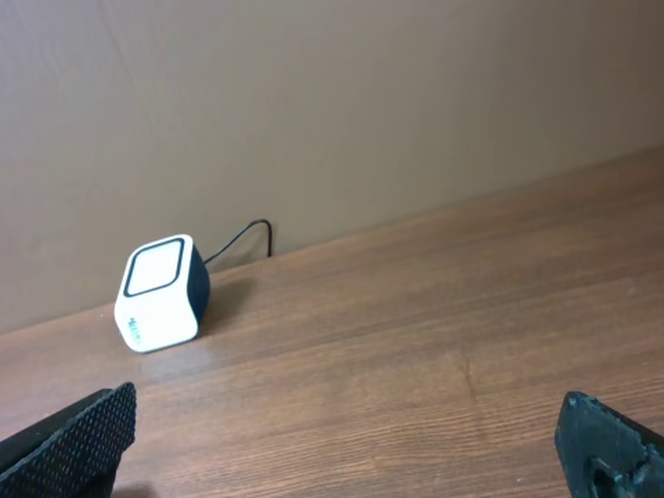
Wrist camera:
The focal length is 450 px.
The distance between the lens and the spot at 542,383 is 0.31 metres.
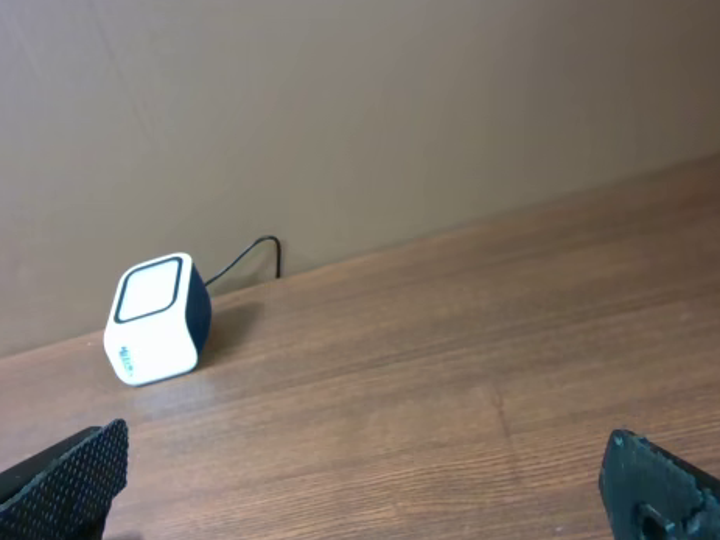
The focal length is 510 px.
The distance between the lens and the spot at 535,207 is 0.62 metres.
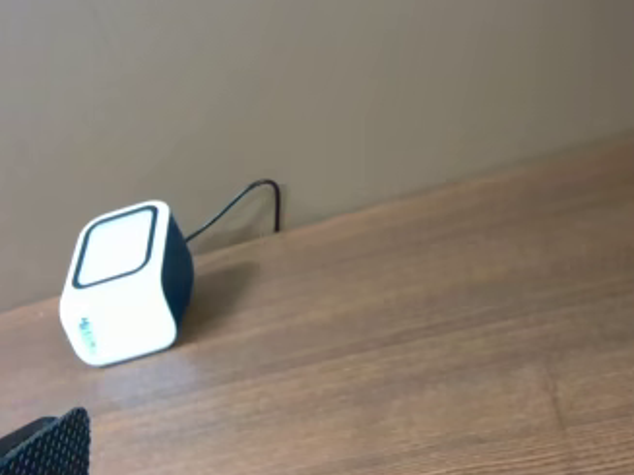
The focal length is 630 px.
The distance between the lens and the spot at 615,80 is 0.57 metres.
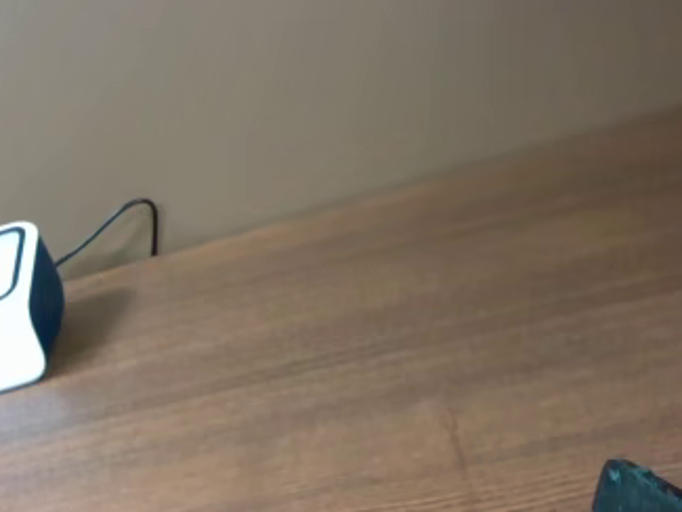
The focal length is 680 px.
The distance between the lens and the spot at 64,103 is 0.57 metres.
